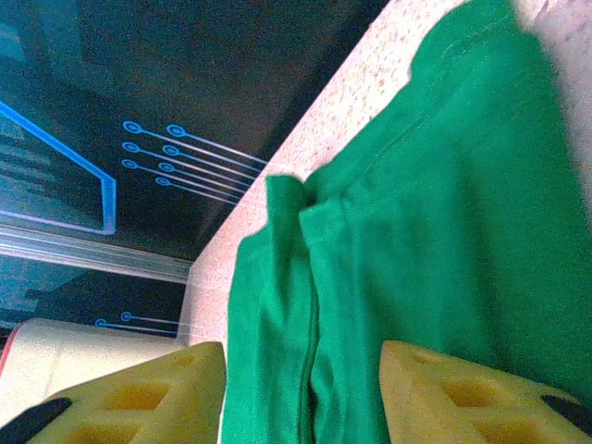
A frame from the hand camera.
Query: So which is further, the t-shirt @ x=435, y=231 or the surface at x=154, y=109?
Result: surface at x=154, y=109
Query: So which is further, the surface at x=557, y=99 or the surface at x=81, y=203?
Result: surface at x=81, y=203
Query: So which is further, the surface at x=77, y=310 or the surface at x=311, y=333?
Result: surface at x=77, y=310
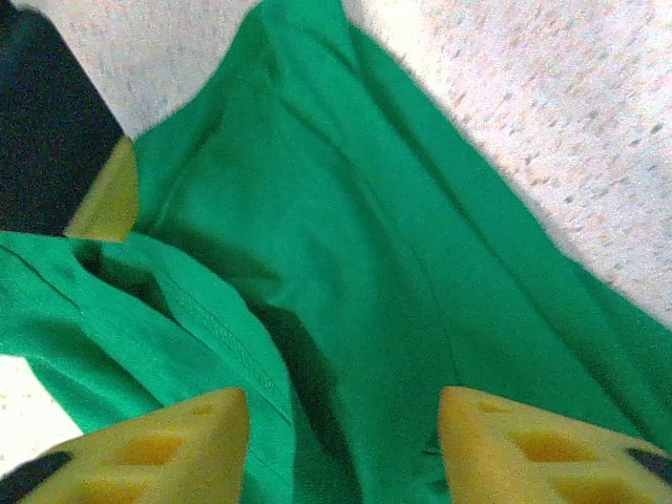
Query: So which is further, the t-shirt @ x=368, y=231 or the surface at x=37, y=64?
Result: t-shirt @ x=368, y=231
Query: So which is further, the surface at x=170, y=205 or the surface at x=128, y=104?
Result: surface at x=128, y=104
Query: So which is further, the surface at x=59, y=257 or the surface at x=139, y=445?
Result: surface at x=59, y=257
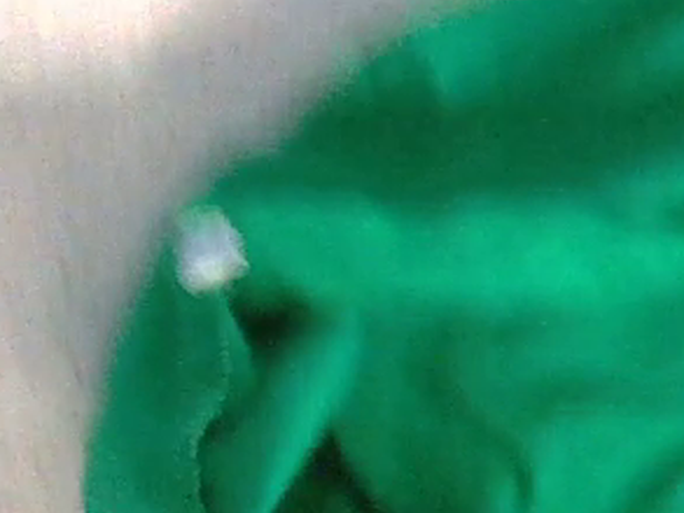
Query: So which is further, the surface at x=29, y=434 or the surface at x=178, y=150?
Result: surface at x=178, y=150
